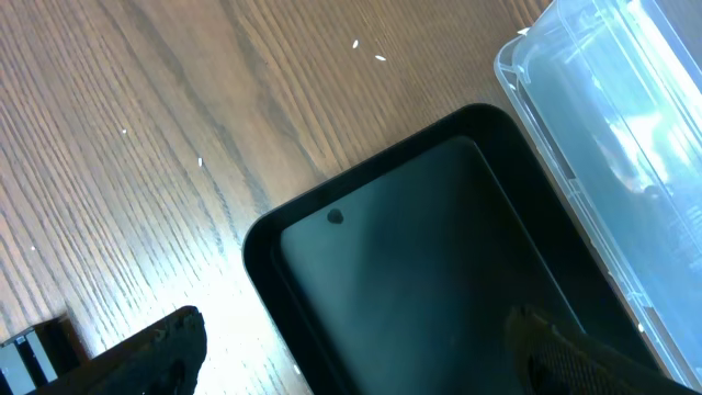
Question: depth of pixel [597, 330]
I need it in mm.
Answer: Approx. 249 mm

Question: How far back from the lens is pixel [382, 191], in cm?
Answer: Approx. 25.6 cm

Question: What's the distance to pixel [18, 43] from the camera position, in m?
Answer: Approx. 0.253 m

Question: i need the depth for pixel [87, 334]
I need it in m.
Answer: Approx. 0.238 m

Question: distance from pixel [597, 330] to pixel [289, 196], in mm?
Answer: Approx. 238 mm

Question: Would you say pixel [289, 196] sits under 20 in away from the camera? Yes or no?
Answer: Yes

